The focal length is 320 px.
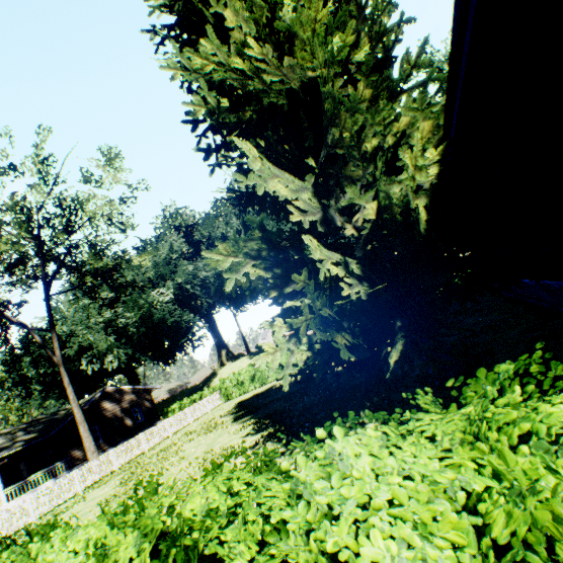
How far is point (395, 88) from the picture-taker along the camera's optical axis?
7621mm

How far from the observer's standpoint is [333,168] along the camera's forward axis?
6.64 meters

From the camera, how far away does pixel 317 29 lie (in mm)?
7363

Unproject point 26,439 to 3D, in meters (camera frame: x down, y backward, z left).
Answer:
(12.95, -25.81, 20.78)

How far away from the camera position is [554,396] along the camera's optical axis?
167 cm

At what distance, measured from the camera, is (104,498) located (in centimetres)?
1432

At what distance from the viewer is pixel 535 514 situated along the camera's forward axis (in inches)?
35.7

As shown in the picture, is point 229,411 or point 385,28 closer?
point 385,28

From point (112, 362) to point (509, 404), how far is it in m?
45.5

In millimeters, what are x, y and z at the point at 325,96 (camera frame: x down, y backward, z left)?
(-3212, -5728, -761)

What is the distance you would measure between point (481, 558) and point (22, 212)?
26.2m

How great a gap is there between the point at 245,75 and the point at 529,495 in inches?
436

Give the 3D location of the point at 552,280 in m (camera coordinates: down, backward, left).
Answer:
(0.00, -8.70, -7.16)

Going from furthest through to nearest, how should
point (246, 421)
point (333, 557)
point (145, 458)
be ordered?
point (145, 458) → point (246, 421) → point (333, 557)

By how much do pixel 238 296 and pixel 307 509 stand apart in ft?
178

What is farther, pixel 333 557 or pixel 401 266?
pixel 401 266

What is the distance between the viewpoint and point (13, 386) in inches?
1746

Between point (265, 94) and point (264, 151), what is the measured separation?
1.31m

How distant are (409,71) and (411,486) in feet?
28.0

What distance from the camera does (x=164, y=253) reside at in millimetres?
48057

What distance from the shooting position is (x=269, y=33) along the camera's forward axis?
8061 mm

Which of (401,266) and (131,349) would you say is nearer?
(401,266)

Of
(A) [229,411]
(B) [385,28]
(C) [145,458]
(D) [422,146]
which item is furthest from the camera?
(A) [229,411]
